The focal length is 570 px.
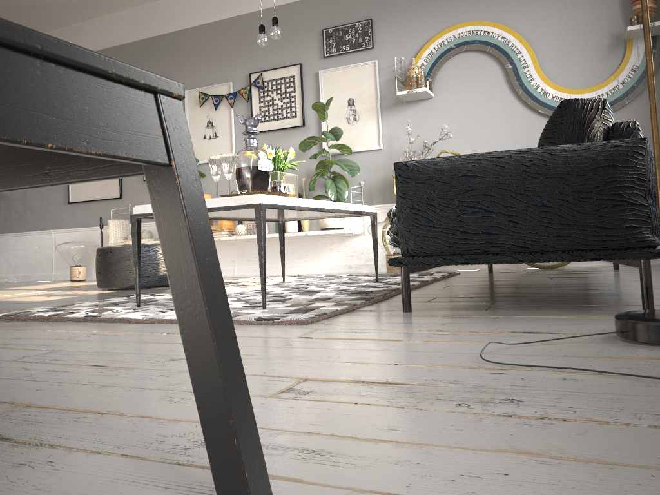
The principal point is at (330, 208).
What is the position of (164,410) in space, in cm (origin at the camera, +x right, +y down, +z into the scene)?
(-30, 36, 102)

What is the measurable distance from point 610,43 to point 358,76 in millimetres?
2053

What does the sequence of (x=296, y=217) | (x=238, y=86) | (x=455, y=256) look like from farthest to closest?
(x=238, y=86)
(x=296, y=217)
(x=455, y=256)

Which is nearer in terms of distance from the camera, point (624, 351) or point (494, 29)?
point (624, 351)

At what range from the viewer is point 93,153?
0.46 metres

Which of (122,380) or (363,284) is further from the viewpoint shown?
(363,284)

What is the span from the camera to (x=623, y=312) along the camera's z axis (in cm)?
153

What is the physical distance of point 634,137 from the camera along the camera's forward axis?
2.09 m

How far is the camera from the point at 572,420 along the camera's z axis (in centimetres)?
85

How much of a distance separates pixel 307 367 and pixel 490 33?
13.4 ft

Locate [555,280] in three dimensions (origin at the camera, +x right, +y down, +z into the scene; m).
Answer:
(1.31, 0.42, 3.32)

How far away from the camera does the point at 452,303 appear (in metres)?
2.42

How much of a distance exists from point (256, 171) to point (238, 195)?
138 millimetres

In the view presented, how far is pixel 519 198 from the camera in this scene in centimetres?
197

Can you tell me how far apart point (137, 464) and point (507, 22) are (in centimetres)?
466

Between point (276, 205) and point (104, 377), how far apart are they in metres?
1.32

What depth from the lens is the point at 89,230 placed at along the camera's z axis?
256 inches

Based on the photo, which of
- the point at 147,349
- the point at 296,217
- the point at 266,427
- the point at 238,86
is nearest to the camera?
the point at 266,427

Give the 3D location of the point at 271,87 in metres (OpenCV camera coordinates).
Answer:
(-0.57, -1.17, 5.56)

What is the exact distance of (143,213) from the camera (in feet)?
8.89

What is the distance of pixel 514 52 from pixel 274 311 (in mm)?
3311

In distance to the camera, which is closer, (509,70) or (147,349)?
(147,349)

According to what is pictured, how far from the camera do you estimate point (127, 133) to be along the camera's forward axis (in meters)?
0.51
